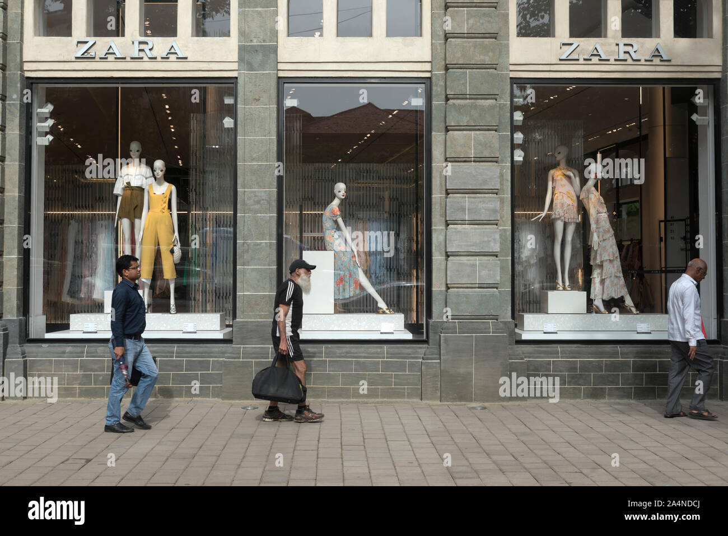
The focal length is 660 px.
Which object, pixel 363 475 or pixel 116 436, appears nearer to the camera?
pixel 363 475

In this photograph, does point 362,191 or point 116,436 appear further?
point 362,191

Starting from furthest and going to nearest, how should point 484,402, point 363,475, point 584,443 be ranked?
point 484,402, point 584,443, point 363,475

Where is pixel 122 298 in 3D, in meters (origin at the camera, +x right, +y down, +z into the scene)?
(-2.81, 0.35, 7.67)

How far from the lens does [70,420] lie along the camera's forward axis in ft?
27.2

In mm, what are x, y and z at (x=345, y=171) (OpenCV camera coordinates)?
(-300, -1539, 10547)

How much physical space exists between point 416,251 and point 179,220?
3.83 m

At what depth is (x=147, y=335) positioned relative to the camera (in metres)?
10.0

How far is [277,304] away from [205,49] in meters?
4.31

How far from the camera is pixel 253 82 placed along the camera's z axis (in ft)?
32.3

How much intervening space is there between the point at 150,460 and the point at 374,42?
6.71 m

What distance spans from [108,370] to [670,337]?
25.8 feet

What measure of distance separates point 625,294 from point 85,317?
28.0 feet

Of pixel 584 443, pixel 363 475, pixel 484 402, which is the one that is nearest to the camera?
pixel 363 475

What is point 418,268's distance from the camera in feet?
33.6

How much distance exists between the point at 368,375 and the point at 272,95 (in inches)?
173

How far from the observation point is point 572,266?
1064cm

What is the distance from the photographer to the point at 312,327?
10086 millimetres

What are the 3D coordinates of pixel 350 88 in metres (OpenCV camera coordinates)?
(-0.20, -2.76, 10.18)

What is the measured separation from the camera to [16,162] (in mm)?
9852

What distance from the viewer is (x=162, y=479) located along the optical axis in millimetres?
5883

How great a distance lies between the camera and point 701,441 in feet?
24.2
